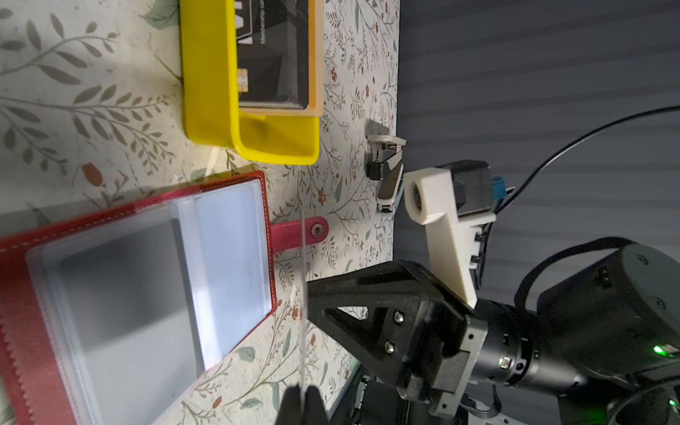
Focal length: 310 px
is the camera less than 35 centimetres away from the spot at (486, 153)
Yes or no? No.
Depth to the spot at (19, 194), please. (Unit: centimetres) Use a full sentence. Looking through the camera, the spot at (19, 194) is about 9.2 centimetres away.
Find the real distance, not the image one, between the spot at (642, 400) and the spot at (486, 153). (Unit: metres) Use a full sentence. Taking depth into account, the spot at (642, 400) and the spot at (486, 153) are 0.502 metres apart.
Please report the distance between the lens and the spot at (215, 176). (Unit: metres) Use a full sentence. In camera coordinates, the spot at (215, 176) has a depth of 0.182 metres.
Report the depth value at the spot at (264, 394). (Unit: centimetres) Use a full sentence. Looking through the camera, the spot at (264, 394) is about 23.9 centimetres away.
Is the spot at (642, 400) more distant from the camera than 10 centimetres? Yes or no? Yes.
